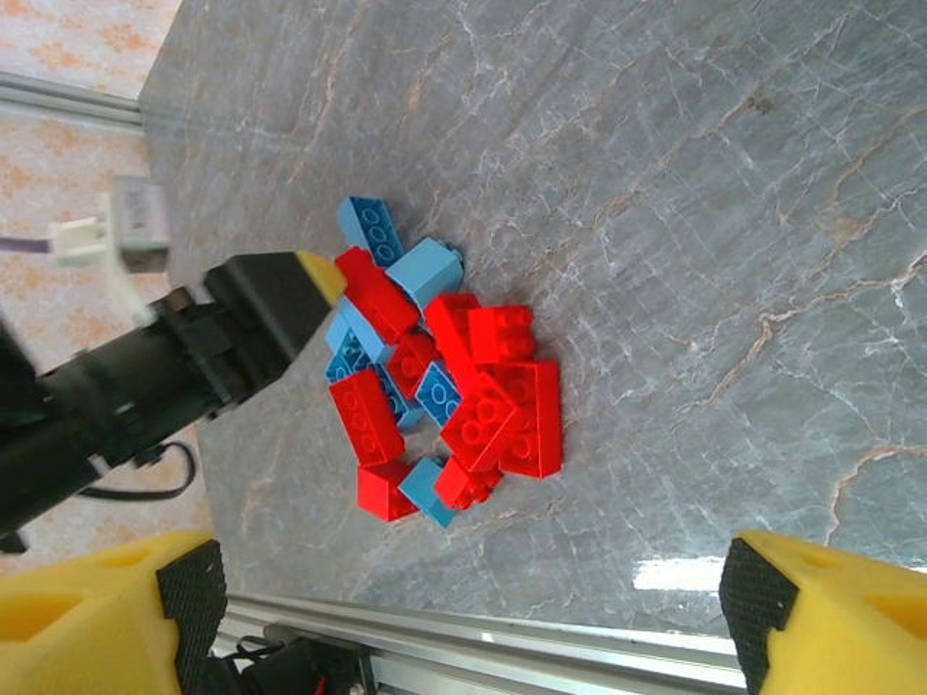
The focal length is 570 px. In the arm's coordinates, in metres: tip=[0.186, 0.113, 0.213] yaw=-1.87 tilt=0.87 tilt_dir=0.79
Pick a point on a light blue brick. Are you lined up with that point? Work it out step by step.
Light blue brick: pixel (365, 220)
Where the gripper would land if it went straight down: (826, 398)
Error right in the picture ≈ -0.286 m
Error up in the picture ≈ 0.096 m
Picture right, in the arm's axes = (cos(yaw), sin(yaw)) = (cos(-1.87), sin(-1.87)) = (-0.295, -0.956)
Picture up, in the arm's axes = (-sin(yaw), cos(yaw)) = (0.956, -0.295)
Move = error right × picture right + error up × picture up = -0.286 × (-0.295, -0.956) + 0.096 × (0.956, -0.295) = (0.176, 0.245) m
Goal = tip + move = (0.186, 0.113) + (0.176, 0.245) = (0.362, 0.358) m
Length of the move = √(0.176² + 0.245²) = 0.302 m
Lined up (within 0.02 m)? 0.302 ≥ 0.02, so no
